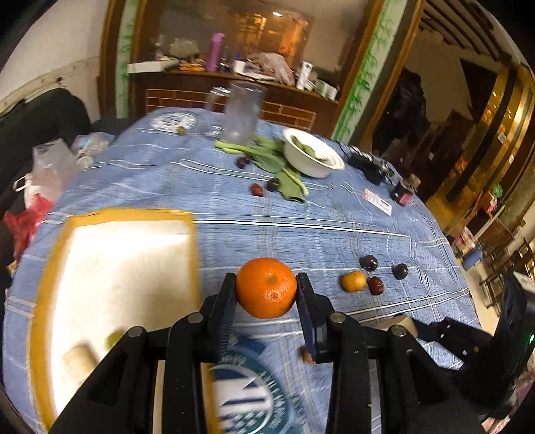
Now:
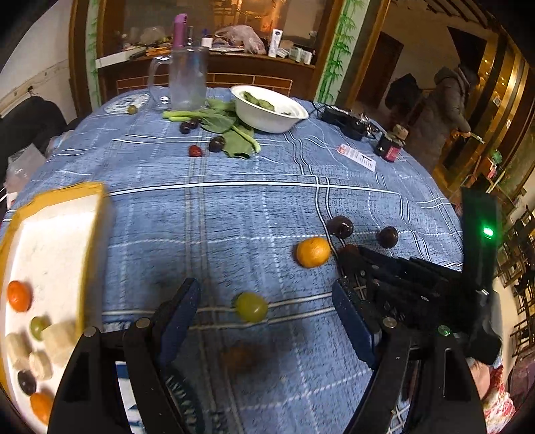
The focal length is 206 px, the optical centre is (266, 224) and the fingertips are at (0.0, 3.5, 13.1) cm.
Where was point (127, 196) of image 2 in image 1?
[206, 225]
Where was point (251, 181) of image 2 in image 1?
[310, 224]
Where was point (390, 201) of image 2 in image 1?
[402, 242]
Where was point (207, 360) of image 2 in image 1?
[289, 358]
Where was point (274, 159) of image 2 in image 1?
[320, 204]
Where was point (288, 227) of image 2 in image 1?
[334, 261]
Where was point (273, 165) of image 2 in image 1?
[320, 210]
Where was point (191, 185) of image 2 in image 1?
[265, 223]
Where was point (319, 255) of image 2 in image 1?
[357, 283]
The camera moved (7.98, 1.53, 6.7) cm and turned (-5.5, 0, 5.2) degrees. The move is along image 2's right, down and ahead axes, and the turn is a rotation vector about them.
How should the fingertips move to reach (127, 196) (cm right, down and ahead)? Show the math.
Match in image 1: (206, 225)
Lens distortion: too large to triangulate
Estimated depth ≈ 19.3 cm
Right of the camera ≈ -15.8 cm
Down from the camera ≈ -3.2 cm
From the fingertips = (right, down, depth) - fingertips = (-15.8, -3.2, 19.3) - (0.0, 3.5, 13.1) = (-15.8, -6.7, 6.2) cm
Between the fingers? no
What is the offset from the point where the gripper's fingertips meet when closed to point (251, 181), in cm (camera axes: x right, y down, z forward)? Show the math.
Match in image 1: (310, 224)
Lens distortion: small
Corrected for the turn = (310, 224) rotated by (5.5, 0, -5.2) degrees = (309, 200)
Shift in x = 309 - 251 = 58 px
Pixels from centre = 309 - 266 = 43 px
Depth = (focal length · move right - pixels from centre · move ahead) / shift = (206 · 7.98 - 43 · 6.7) / 58 = (1643.88 - 288.1) / 58 = 1355.78 / 58 = 23.4 cm
Right of the camera = (x - centre x) · depth / focal length = (251 - 266) · 23.4 / 206 = -1.7 cm
Down from the camera = (y - centre y) · depth / focal length = (181 - 224) · 23.4 / 206 = -4.9 cm
From the fingertips = (right, down, depth) - fingertips = (-1.7, -4.9, 23.4) - (0.0, 3.5, 13.1) = (-1.7, -8.4, 10.3) cm
Between the fingers? no
